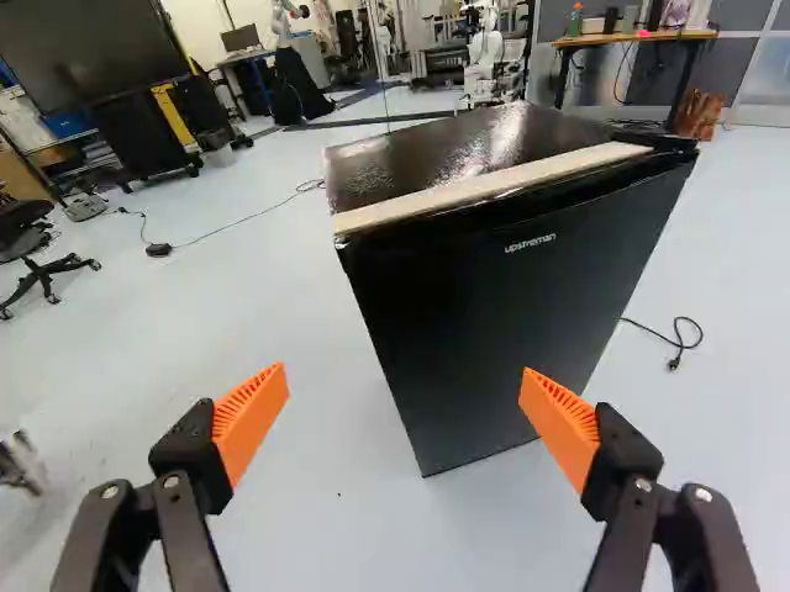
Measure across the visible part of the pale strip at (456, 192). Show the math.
True size ≈ 42.2 cm
Endpoints: (333, 225), (640, 145)
Apparent size = √((640 − 333)² + (225 − 145)²) = 317 px
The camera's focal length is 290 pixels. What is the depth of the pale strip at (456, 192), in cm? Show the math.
Distance from the camera = focal length × true size ÷ apparent size = 290 × 42.2 ÷ 317 = 38.6 cm
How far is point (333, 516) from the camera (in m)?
0.811
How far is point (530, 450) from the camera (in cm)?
86.6
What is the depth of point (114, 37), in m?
2.196
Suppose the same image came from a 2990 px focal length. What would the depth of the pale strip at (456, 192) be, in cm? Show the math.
Distance from the camera = focal length × true size ÷ apparent size = 2990 × 42.2 ÷ 317 = 398.0 cm
